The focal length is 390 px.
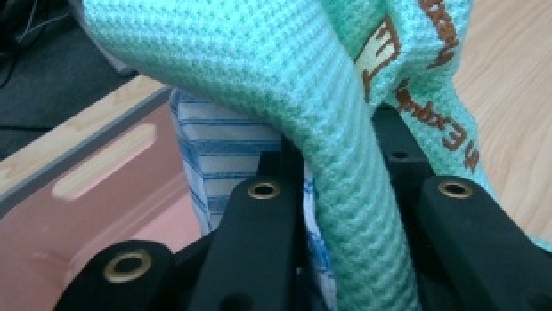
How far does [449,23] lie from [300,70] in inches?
1.82

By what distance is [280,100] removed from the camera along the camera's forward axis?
7.1cm

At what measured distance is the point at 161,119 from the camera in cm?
30.7

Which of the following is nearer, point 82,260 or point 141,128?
point 141,128

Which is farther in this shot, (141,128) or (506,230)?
(141,128)

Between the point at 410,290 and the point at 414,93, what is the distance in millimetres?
58

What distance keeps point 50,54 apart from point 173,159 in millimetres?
1608

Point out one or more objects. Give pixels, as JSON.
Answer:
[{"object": "blue-and-white striped cloth", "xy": [221, 164]}]

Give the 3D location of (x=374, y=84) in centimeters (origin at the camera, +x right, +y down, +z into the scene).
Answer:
(2.6, -1.8, 9.7)

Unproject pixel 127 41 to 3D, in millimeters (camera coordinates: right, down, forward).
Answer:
(-29, -22, 77)

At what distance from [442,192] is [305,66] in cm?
3.6

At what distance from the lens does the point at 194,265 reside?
73 millimetres

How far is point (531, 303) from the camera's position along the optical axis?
0.164 feet

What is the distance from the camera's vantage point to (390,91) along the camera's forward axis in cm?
10.3

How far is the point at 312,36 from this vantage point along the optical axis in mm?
75

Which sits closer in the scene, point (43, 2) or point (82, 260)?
point (82, 260)

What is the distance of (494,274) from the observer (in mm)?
53

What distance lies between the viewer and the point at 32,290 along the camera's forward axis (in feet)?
0.94
